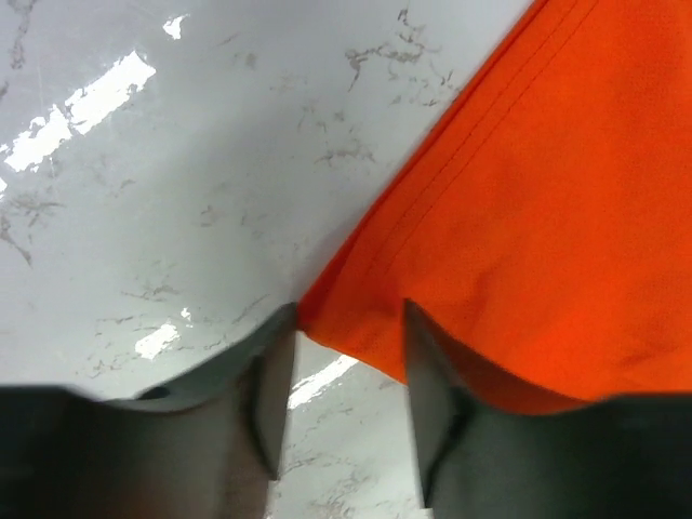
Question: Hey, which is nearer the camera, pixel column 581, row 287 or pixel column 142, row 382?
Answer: It's pixel column 142, row 382.

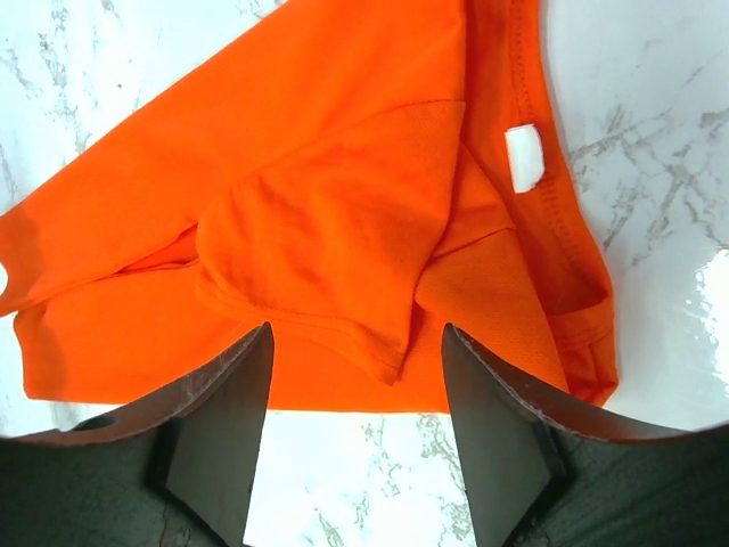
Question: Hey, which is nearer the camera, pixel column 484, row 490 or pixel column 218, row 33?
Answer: It's pixel column 484, row 490.

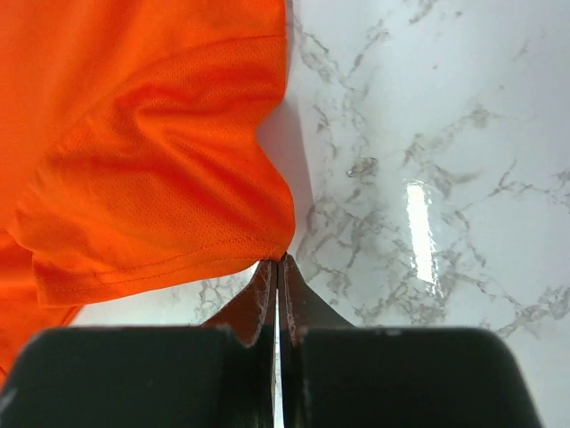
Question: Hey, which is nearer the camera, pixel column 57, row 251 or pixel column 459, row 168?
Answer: It's pixel column 459, row 168.

